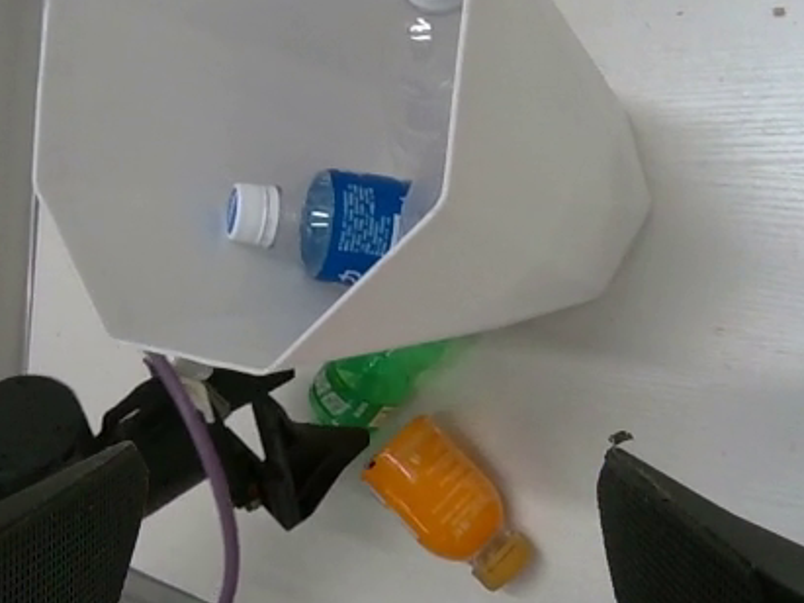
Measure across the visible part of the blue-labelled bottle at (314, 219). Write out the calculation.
Real span ≈ 4.9 cm
Edge pixels: (309, 270), (320, 175)
Span in the image = √((320 − 309)² + (270 − 175)²) = 96 px
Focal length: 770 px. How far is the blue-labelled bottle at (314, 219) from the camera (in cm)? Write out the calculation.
Depth = focal length × real span / span in the image = 770 × 4.9 / 96 = 39.3 cm
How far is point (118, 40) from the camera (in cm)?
34.1
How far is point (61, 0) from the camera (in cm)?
32.1
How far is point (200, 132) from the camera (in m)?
0.38
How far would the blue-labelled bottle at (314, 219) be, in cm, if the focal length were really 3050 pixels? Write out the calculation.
Depth = focal length × real span / span in the image = 3050 × 4.9 / 96 = 155.7 cm
